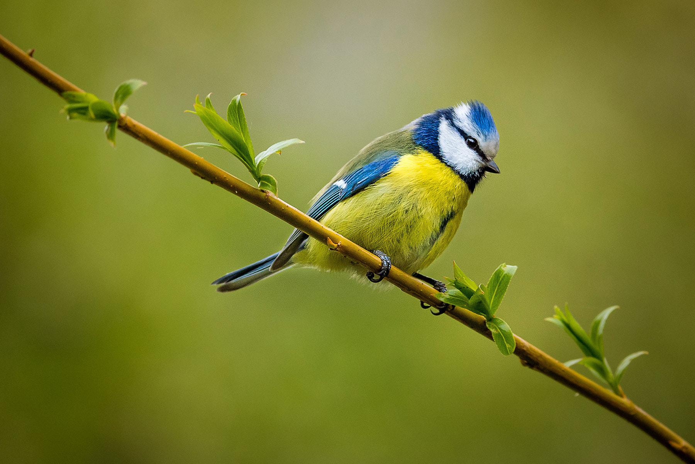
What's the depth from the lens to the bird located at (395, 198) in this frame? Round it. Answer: In camera coordinates, the bird located at (395, 198) has a depth of 20 centimeters.
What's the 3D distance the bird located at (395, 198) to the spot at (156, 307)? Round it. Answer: A string stretched from the bird located at (395, 198) to the spot at (156, 307) would measure 16 centimeters.
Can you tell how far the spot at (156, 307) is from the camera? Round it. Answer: The spot at (156, 307) is at a depth of 30 centimeters.
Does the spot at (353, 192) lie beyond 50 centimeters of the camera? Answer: nope
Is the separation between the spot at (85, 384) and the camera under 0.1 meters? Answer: nope
